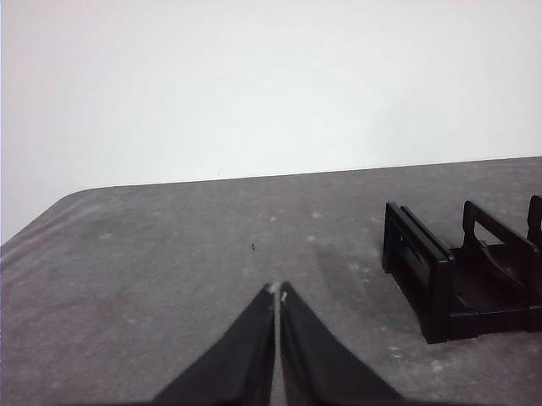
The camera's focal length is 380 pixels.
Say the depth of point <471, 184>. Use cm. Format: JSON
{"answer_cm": 63.4}
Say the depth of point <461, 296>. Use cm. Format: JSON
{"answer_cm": 36.0}
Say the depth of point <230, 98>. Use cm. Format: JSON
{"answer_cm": 68.5}
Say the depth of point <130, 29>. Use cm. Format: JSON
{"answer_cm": 63.5}
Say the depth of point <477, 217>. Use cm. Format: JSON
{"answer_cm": 38.2}
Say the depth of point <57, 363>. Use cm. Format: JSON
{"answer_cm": 32.2}
